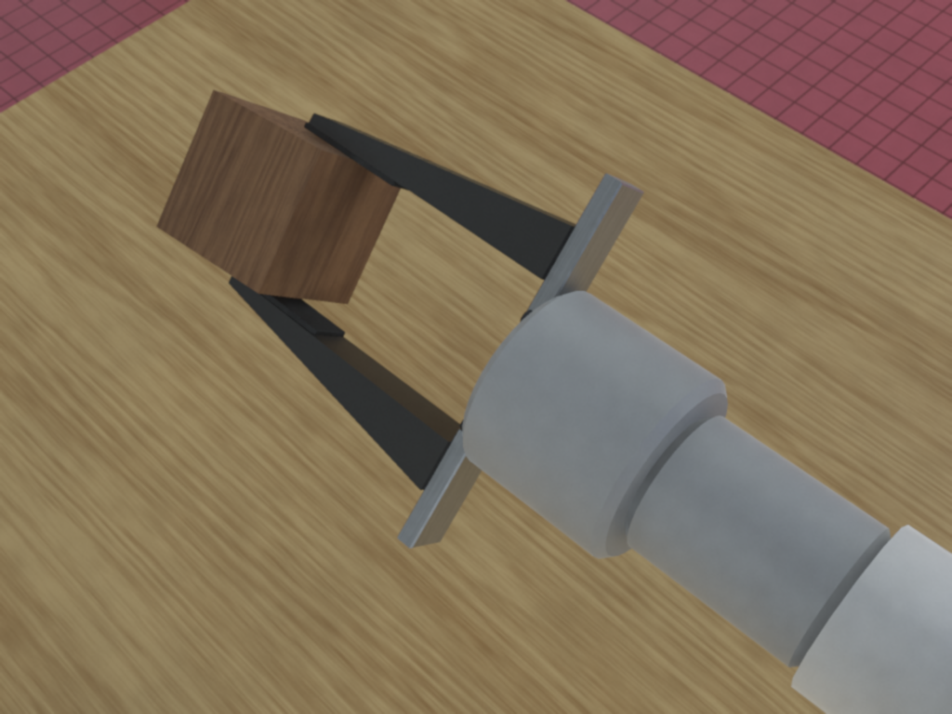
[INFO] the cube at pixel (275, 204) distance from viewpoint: 36.0 cm
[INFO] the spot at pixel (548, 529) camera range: 42.0 cm
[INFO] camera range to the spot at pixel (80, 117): 55.4 cm
